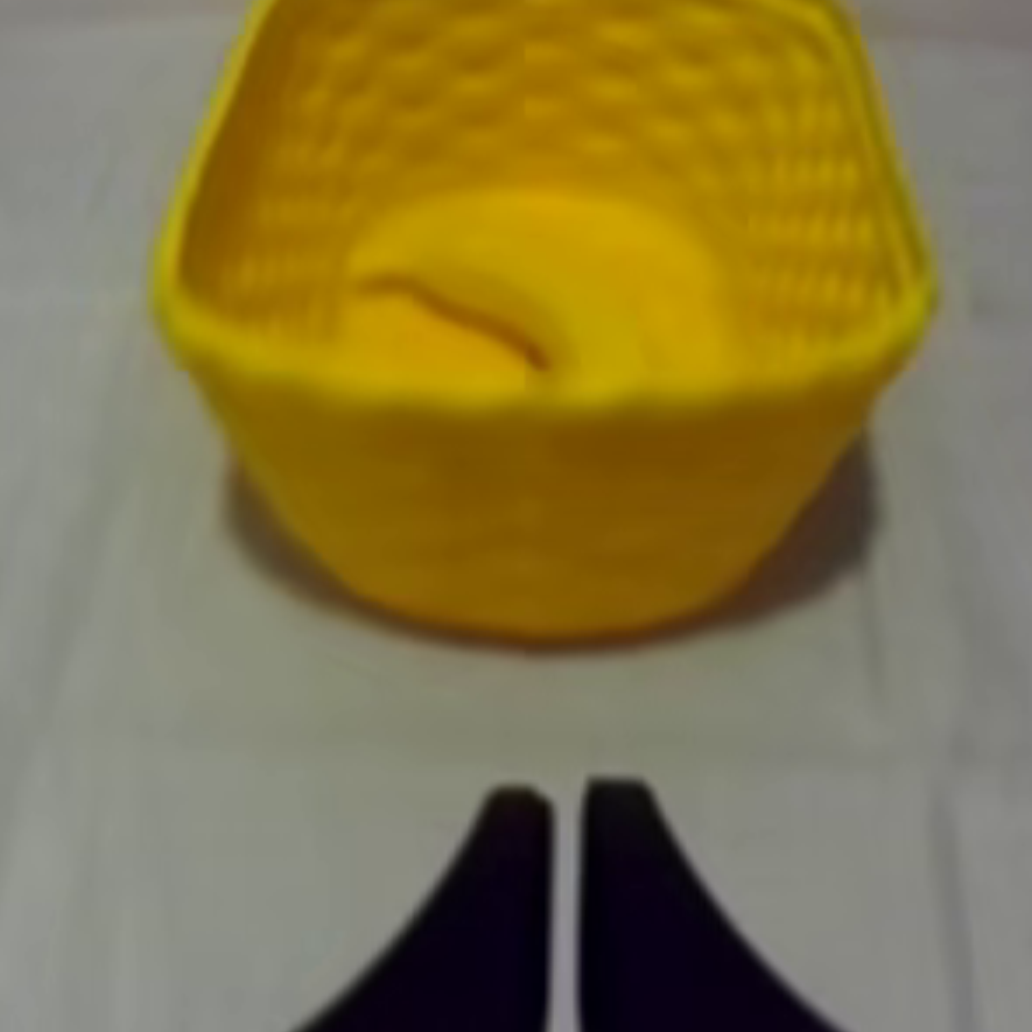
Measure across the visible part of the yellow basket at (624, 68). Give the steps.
Real span ≈ 17.5 cm
Edges: (155, 286), (932, 286)
Apparent span = 932 − 155 = 777 px
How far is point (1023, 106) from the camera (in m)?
0.55
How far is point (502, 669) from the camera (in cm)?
35.7
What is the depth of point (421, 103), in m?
0.44
